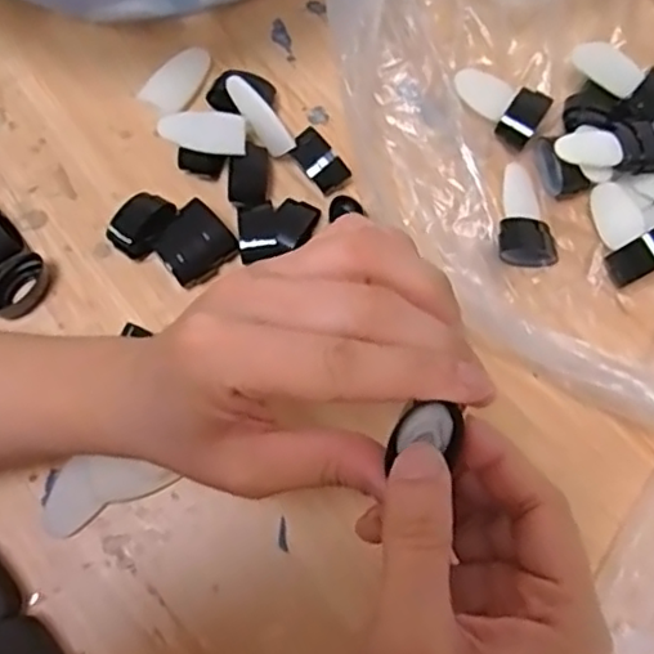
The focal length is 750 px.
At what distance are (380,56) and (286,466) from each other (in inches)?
9.70

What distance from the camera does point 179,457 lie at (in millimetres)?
245

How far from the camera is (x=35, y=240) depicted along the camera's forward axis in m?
0.380

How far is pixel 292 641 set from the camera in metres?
0.327

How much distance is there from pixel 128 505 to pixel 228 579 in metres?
0.056

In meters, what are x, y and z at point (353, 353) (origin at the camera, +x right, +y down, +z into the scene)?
(0.007, 0.007, 0.213)

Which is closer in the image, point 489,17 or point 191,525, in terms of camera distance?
point 191,525

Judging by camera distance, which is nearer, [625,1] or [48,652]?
[48,652]

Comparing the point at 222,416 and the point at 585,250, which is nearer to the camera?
the point at 222,416

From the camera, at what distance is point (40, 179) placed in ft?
1.277

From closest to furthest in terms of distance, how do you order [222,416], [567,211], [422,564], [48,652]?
1. [422,564]
2. [222,416]
3. [48,652]
4. [567,211]

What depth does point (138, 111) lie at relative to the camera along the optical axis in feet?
1.305

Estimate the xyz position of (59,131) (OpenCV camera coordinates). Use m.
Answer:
(-0.141, -0.103, 0.398)

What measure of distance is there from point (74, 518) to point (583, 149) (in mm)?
294

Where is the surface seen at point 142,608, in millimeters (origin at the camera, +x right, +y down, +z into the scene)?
(-81, 123, 330)

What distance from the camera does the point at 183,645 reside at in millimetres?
326

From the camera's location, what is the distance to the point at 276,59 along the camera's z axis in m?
0.417

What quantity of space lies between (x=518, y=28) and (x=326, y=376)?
0.978 ft

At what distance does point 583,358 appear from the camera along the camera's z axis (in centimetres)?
32.1

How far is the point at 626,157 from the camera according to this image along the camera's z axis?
0.362 meters

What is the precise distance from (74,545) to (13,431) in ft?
0.290

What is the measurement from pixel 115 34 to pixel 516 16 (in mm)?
224

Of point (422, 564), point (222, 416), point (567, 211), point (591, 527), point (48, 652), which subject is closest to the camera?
point (422, 564)
